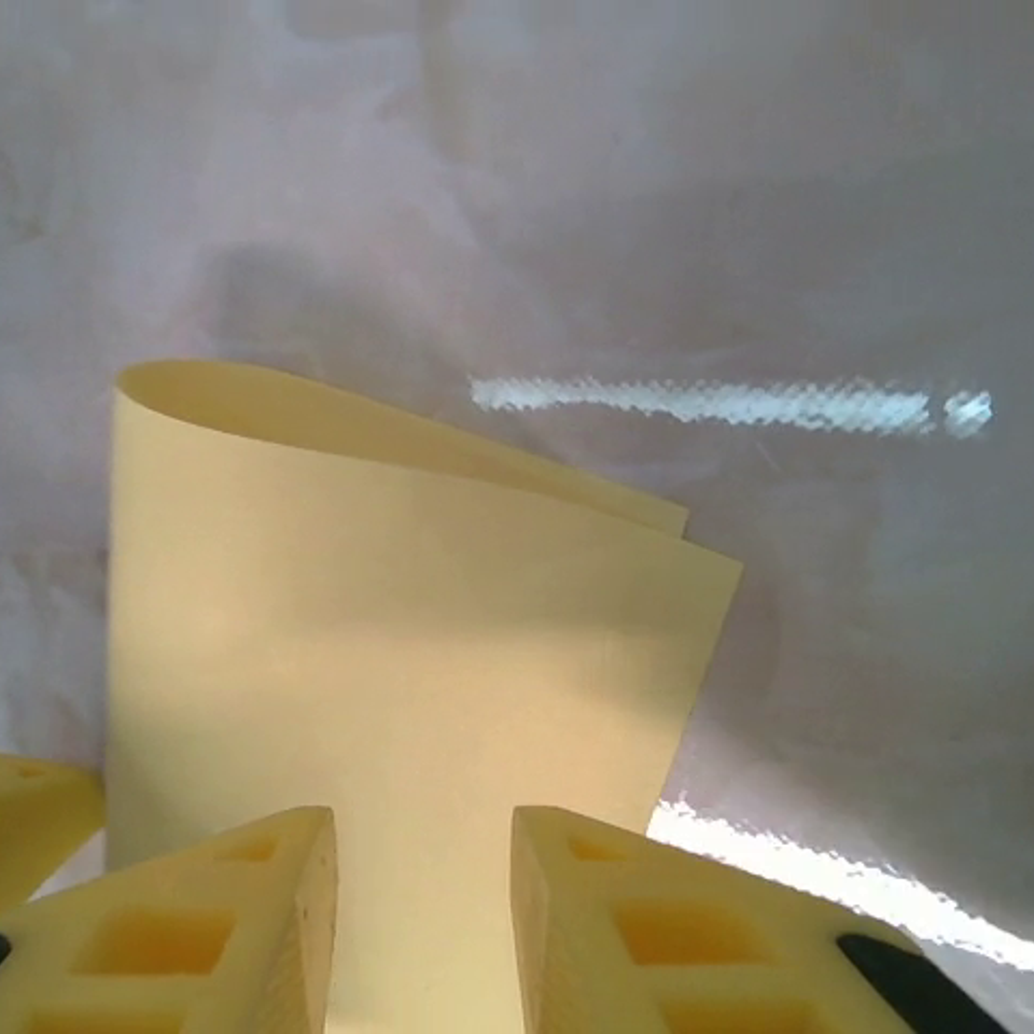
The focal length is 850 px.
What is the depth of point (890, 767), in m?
0.092
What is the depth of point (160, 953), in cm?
7.2
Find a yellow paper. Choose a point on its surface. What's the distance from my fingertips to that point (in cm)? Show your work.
Where the fingertips would meet: pixel (426, 846), depth ≈ 9.3 cm
Yellow paper: pixel (403, 623), depth ≈ 11.2 cm
Forward = object depth - fingertip depth = 11.2 - 9.3 = 1.9 cm
Right of the fingertips ≈ -0.3 cm
Down from the fingertips ≈ -2.2 cm
Total distance = √(forward² + right² + down²) = √(1.9² + (-0.3)² + (-2.2)²) = 2.9 cm
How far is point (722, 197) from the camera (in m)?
0.090
